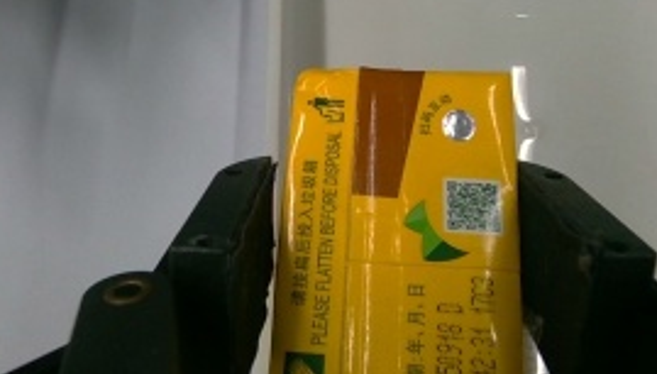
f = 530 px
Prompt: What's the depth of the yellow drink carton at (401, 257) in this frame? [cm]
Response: approx. 7.5 centimeters

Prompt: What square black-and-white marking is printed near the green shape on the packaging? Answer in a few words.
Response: A QR code

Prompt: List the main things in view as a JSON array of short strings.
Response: ["yellow carton", "left black gripper jaw", "right black gripper jaw"]

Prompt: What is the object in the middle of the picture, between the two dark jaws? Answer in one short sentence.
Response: It is a yellow drink carton.

